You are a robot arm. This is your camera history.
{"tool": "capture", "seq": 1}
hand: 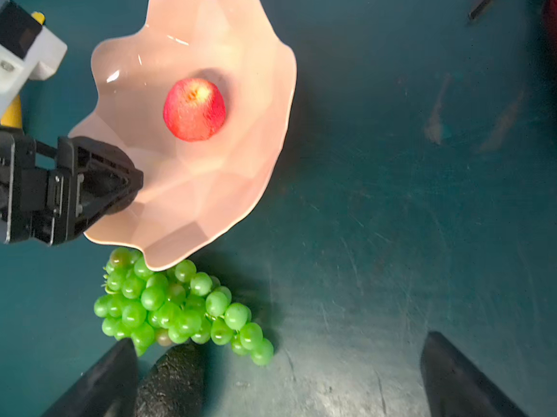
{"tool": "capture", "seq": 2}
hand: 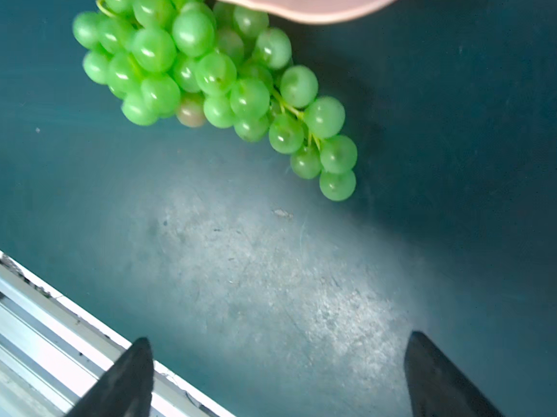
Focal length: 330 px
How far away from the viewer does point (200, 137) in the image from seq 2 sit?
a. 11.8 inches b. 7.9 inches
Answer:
b. 7.9 inches
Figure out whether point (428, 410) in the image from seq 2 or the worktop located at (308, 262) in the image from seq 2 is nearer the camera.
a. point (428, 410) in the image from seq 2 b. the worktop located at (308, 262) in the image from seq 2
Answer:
a. point (428, 410) in the image from seq 2
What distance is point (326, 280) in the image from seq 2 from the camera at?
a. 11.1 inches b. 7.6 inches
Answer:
b. 7.6 inches
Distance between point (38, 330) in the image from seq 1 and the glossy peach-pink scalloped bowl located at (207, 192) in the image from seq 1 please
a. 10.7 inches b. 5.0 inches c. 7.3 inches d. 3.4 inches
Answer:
a. 10.7 inches
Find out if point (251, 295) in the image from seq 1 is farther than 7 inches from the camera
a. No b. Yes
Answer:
b. Yes
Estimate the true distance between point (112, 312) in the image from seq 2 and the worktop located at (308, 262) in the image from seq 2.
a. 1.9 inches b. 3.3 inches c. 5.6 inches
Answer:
c. 5.6 inches
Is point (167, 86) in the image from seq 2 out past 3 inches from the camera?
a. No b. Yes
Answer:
b. Yes
